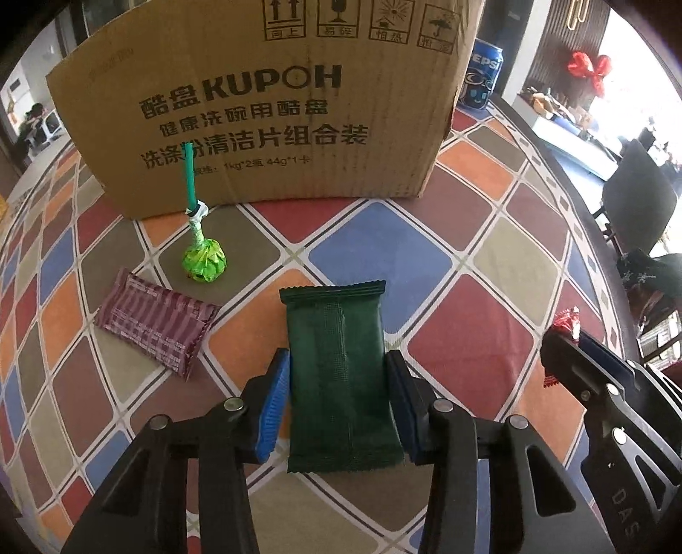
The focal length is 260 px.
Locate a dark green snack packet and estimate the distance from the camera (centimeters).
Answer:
(333, 323), 11.4 centimeters

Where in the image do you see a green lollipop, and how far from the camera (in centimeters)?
(203, 264), 12.4 centimeters

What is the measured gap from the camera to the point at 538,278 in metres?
0.147

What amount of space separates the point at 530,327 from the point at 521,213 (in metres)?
0.102

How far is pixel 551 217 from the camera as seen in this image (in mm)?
175

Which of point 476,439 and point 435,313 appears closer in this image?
point 476,439

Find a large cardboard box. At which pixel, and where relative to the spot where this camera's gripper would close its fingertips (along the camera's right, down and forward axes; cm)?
[255,106], offset (-3.8, -11.9, -3.6)

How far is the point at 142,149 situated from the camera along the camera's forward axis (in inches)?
3.91

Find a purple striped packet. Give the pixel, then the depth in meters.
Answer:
(154,328), 0.117 meters

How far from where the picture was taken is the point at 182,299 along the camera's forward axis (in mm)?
129

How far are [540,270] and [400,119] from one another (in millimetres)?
143

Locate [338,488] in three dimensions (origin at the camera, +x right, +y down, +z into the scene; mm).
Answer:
(0, 91, 95)

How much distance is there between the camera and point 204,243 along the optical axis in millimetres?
123

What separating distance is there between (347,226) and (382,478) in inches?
5.50

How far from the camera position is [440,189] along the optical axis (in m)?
0.175

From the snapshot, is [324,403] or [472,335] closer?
[324,403]

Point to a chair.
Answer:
(640, 204)

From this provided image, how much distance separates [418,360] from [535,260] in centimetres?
12.4

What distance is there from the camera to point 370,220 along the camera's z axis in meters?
0.159

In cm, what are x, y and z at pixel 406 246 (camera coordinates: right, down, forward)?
(4.1, -2.5, 15.1)

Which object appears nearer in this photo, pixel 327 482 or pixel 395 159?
pixel 327 482

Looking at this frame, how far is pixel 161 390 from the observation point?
109mm
